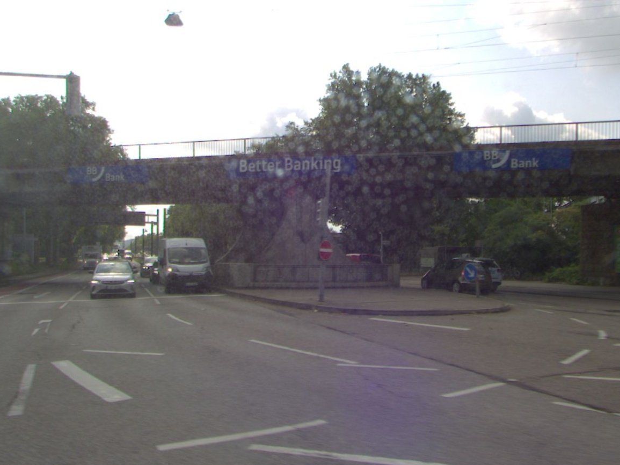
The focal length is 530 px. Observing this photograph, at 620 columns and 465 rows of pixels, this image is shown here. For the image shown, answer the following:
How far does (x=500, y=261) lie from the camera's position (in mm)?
40093

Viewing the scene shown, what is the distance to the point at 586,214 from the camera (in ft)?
99.9

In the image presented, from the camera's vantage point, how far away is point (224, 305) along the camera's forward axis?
1772cm

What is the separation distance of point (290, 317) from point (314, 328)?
2.43 m

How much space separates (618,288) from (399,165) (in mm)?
13592

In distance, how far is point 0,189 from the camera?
32751 mm

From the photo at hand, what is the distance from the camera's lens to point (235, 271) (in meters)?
23.8

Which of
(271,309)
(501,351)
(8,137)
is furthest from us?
(8,137)

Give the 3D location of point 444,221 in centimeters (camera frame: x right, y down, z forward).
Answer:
(1697, -134, 6628)

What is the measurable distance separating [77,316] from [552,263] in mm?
34918

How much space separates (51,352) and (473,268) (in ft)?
64.3

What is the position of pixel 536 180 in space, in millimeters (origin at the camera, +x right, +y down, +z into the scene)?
(11368, -2488, 26258)

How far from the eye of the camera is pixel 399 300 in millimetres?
16843

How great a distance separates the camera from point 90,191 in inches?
1396

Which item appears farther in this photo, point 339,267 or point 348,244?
point 348,244

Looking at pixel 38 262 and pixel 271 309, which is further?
pixel 38 262

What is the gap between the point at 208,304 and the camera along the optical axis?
59.6 ft

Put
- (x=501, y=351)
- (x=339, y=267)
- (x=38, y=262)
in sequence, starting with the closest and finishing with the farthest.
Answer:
(x=501, y=351) < (x=339, y=267) < (x=38, y=262)

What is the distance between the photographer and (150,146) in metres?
29.2

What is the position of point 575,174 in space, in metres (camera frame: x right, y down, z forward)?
(12.26, -2.56, 24.17)

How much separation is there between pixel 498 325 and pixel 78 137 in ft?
187

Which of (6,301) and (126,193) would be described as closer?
(6,301)

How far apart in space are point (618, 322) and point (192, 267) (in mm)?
17304
